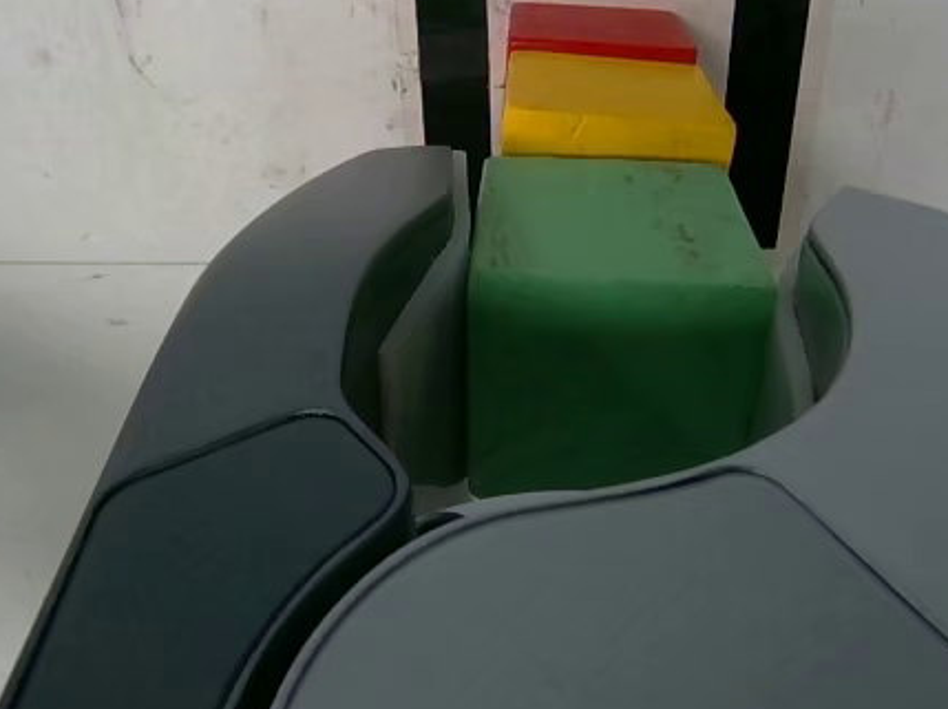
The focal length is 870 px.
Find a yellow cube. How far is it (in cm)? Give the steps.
Pixel: (571, 104)
Edges: (508, 102), (726, 113)
Size in pixels = √((726 − 508)² + (113 − 102)²) = 218 px
Actual size ≈ 3.8 cm
Depth = focal length × actual size / size in pixels = 870 × 3.8 / 218 = 15.2 cm
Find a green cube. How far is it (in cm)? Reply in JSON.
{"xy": [619, 297], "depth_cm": 10.8}
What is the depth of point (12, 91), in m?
0.237
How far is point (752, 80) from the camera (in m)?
0.219
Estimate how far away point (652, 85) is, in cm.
16.1
